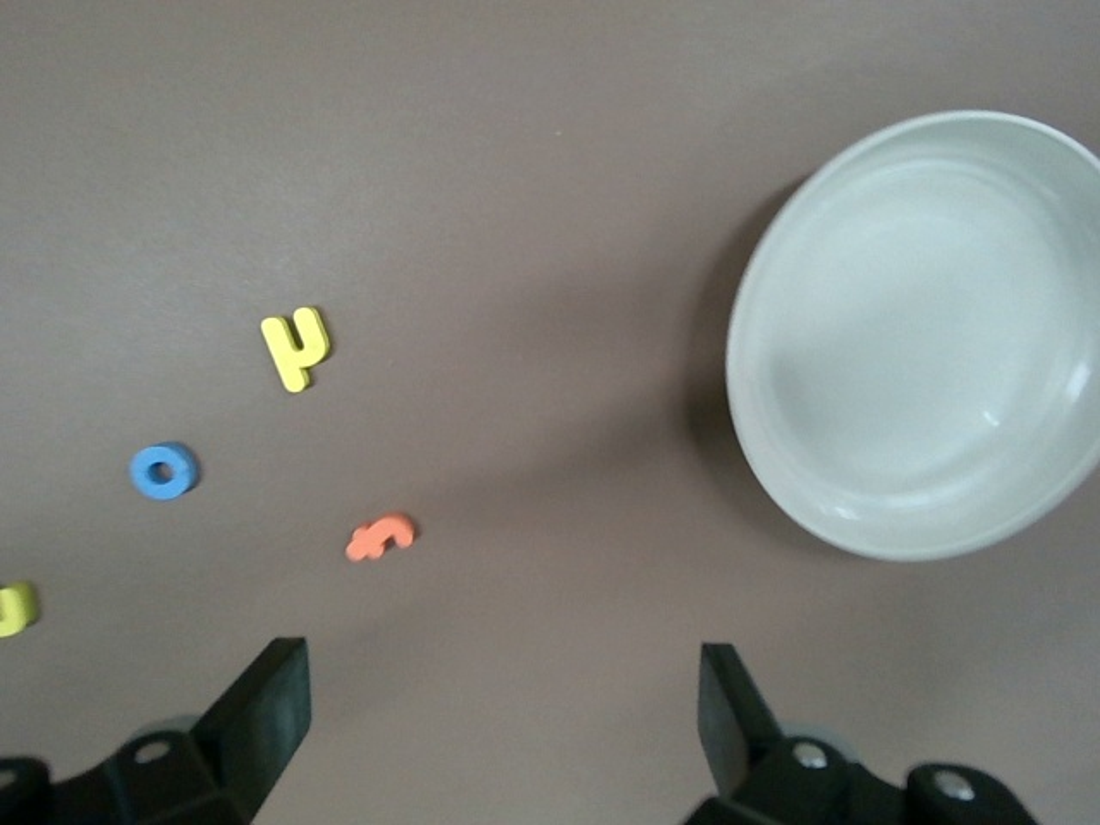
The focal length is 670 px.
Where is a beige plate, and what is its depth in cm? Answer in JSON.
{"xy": [928, 327], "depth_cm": 31.2}
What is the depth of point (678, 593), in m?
0.338
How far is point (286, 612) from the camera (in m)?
0.322
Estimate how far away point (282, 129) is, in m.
0.273
